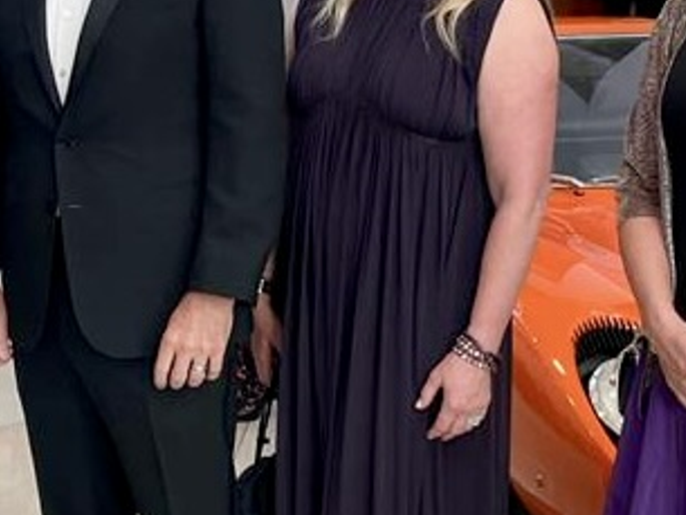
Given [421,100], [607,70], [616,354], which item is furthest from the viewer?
[607,70]

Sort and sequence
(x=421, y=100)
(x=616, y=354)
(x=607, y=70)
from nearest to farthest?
(x=421, y=100) → (x=616, y=354) → (x=607, y=70)

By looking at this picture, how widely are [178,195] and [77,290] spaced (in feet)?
0.64

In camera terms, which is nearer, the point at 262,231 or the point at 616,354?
the point at 262,231

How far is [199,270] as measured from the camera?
2.02 metres

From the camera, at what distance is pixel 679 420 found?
2.08 meters

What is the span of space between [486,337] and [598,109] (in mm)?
1604

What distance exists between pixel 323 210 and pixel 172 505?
1.66 feet

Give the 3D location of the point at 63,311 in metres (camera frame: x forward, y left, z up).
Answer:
(2.11, 0.40, -0.08)

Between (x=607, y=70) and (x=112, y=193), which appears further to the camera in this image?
(x=607, y=70)

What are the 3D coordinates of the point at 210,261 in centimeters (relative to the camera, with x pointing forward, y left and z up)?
(201, 18, -1)

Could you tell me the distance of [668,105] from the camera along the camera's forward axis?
6.52 feet

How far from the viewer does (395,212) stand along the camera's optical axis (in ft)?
6.52

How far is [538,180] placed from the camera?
6.43ft

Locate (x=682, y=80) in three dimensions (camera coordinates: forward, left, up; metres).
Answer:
(1.97, -0.45, 0.24)

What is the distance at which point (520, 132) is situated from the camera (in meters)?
1.93

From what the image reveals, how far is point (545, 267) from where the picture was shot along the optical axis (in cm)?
289

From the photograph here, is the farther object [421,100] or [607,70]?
[607,70]

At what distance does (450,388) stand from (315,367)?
22 cm

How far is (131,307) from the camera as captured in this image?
206cm

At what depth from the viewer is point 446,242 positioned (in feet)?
6.53

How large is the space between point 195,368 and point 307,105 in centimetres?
40

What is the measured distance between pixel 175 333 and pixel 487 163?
492 mm
